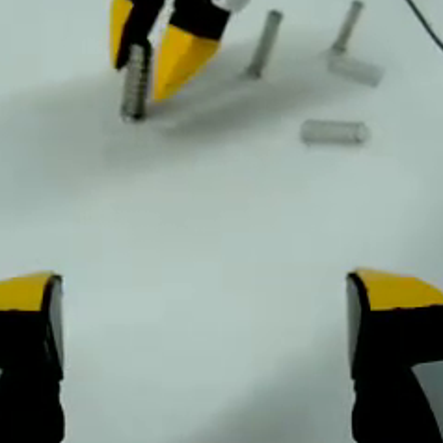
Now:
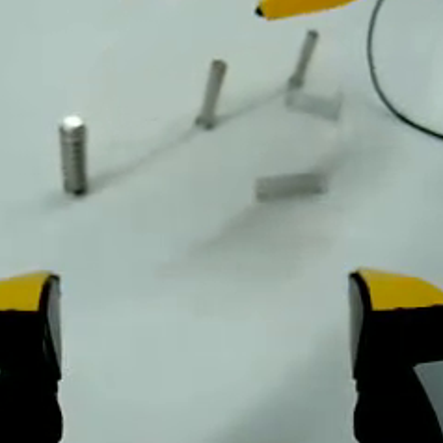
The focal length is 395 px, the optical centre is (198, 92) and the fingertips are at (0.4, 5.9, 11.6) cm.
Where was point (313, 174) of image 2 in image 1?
[357, 124]
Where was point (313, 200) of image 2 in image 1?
[355, 149]
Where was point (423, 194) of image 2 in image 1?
out of view
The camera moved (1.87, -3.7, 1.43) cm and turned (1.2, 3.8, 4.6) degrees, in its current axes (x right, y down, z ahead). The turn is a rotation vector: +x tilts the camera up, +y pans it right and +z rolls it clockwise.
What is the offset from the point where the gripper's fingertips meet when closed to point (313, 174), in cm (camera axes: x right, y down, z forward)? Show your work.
Same point in image 1: (357, 124)
Lens distortion: significant, but it mostly cancels in the depth
With the camera's turn undone = (357, 124) rotated by (-1.2, -3.8, -4.6) degrees = (330, 120)
Parallax in y = 120 - 174 = -54 px
Pixels from centre = 120 - 92 = 28 px
Depth = (focal length * move down - pixels from centre * move ahead) / parallax = (395 * (-3.7) - 28 * 1.43) / (-54) = (-1461.5 - 40.04) / (-54) = -1501.54 / (-54) = 27.8 cm
Right of the camera ~ 8.5 cm
Down from the camera ~ 6.0 cm
From the fingertips = (right, down, depth) - fingertips = (8.5, 6.0, 27.8) - (0.4, 5.9, 11.6) = (8.1, 0.1, 16.2) cm
Between the fingers? no
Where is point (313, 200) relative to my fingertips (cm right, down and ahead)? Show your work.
Same point in image 1: (355, 149)
Lens distortion: too large to triangulate
Depth by eye ~ 26.8 cm
Right of the camera ~ 8.2 cm
Down from the camera ~ 7.8 cm
From the fingertips = (right, down, depth) - fingertips = (8.2, 7.8, 26.8) - (0.4, 5.9, 11.6) = (7.8, 1.9, 15.2) cm
Between the fingers? no
